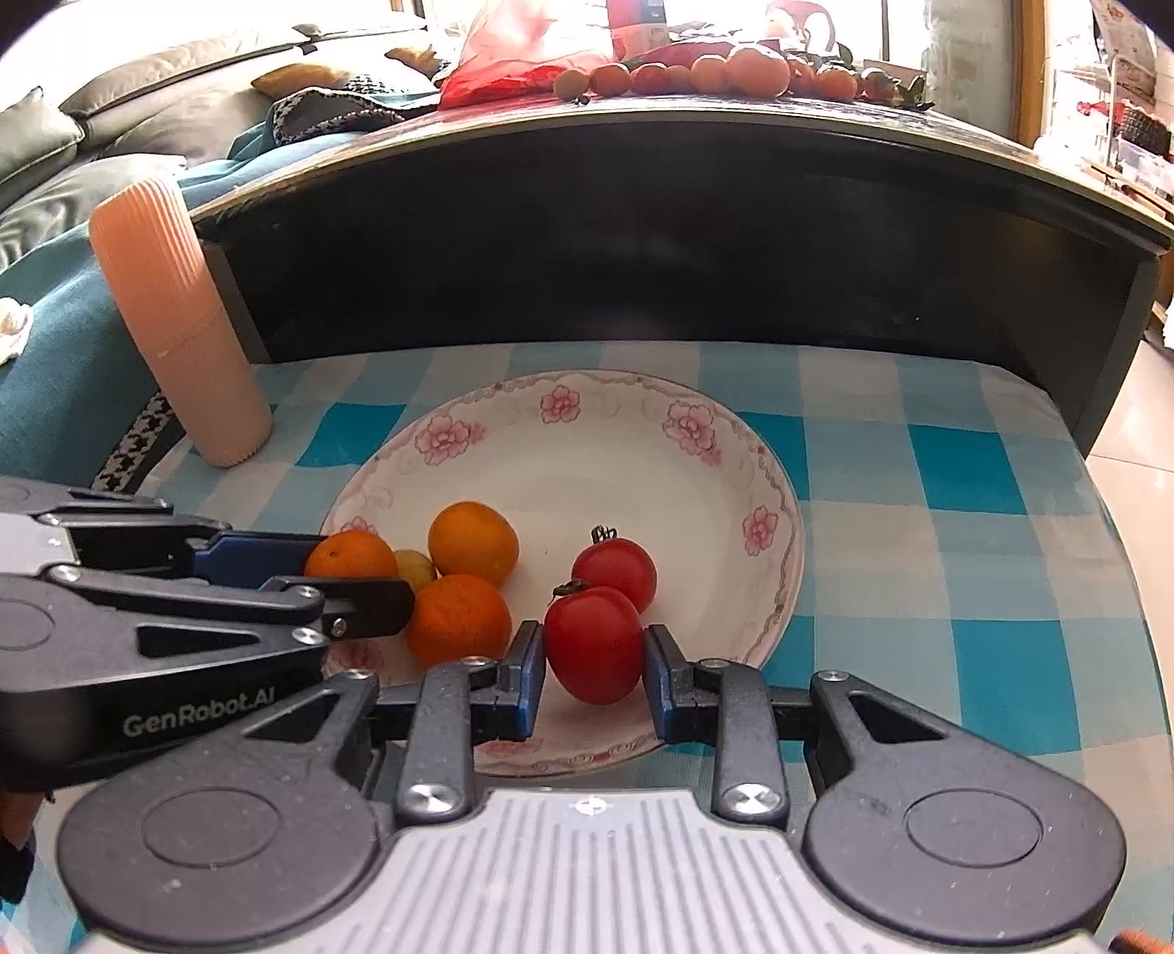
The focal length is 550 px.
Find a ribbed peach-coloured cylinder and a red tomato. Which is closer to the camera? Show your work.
Ribbed peach-coloured cylinder: pixel (234, 422), depth ≈ 27.7 cm
Red tomato: pixel (593, 637), depth ≈ 13.4 cm
Compare the depths: 13.4 < 27.7
Closer: red tomato
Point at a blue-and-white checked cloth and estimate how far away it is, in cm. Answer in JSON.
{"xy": [968, 577], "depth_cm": 18.2}
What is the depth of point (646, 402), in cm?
23.9
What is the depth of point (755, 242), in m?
0.245
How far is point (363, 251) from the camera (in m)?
0.287
